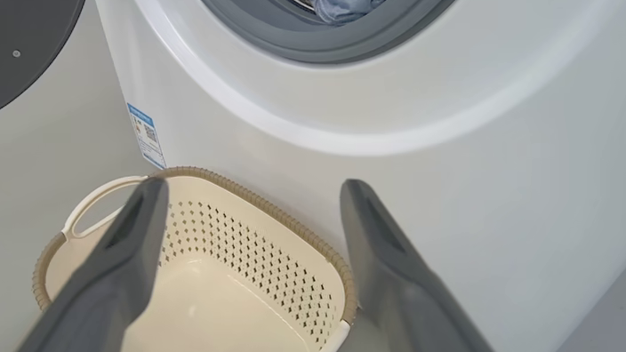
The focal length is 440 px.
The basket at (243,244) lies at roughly 512 mm from the camera.
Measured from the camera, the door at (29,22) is 381 mm away.
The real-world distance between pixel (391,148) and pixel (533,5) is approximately 136 mm.
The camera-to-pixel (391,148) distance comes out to 343 mm.
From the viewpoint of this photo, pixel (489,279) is 352 mm away.
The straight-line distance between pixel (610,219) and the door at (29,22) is 488 mm.
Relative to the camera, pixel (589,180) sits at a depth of 262 mm.
